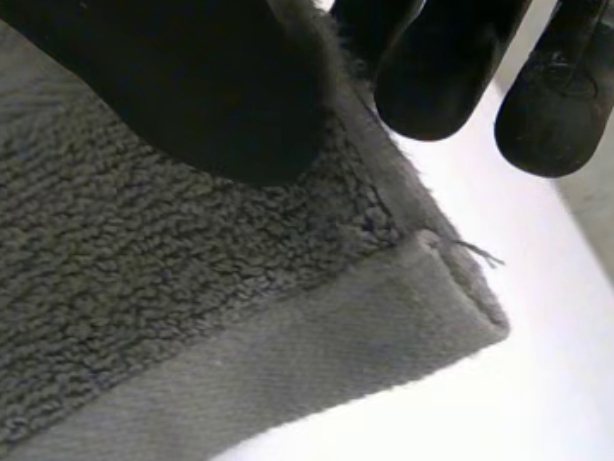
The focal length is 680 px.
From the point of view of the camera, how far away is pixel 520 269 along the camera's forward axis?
0.471m

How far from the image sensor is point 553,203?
54.7 cm

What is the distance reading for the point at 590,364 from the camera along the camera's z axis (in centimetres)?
48.3

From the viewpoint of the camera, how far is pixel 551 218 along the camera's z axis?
1.749 feet
